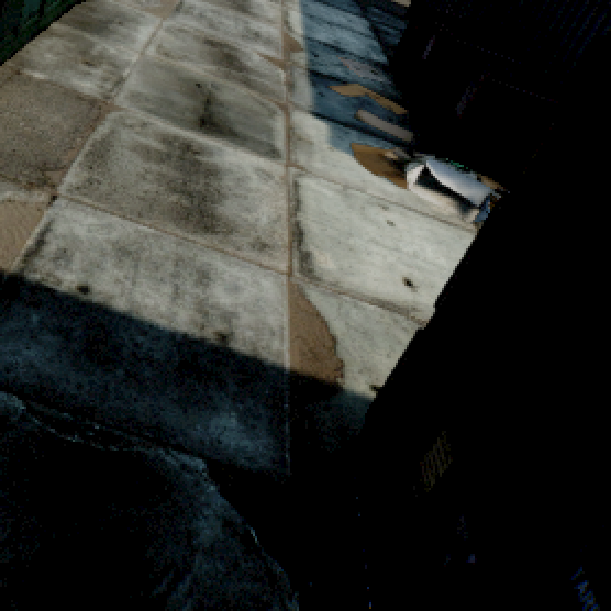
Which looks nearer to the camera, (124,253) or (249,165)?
(124,253)

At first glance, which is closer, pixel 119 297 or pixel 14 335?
pixel 14 335

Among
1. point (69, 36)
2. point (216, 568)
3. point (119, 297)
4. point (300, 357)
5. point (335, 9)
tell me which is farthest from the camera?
point (335, 9)

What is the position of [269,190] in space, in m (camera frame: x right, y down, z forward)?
(-0.34, -1.09, 6.54)

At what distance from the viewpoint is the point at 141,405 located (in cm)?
380

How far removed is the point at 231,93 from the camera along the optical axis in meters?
8.29

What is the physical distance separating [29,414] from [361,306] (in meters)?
2.82

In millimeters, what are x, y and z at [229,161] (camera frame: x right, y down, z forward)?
(-733, -1401, 6697)

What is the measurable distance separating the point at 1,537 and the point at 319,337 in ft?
8.52

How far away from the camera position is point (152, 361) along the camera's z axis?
4.10 metres

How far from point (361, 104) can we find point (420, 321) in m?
5.13

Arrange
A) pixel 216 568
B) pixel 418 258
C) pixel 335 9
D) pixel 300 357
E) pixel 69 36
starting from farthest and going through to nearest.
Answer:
pixel 335 9 → pixel 69 36 → pixel 418 258 → pixel 300 357 → pixel 216 568

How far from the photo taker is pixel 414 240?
691cm

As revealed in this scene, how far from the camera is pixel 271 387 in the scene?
4382 mm

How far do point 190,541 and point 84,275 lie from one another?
1.87 m

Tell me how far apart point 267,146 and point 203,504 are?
4674 millimetres

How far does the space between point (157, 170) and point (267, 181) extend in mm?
1166

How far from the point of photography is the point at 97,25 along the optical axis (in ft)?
27.8

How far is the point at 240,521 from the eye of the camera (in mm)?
3538

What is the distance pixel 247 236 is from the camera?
5.69 meters

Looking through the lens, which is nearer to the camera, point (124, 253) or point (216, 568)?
point (216, 568)

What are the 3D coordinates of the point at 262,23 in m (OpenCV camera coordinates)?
(-0.72, -4.95, 11.82)

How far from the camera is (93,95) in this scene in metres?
6.67
